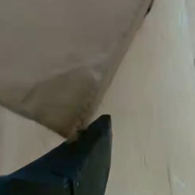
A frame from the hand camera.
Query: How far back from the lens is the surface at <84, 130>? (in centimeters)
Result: 9.0 cm
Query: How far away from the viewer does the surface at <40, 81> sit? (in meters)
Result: 0.161 m
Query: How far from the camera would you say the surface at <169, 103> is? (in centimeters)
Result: 16.5 cm
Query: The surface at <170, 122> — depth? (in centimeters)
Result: 16.4 cm
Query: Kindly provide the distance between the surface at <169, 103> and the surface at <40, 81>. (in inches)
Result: 3.2 in
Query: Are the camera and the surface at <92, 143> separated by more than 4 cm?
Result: Yes
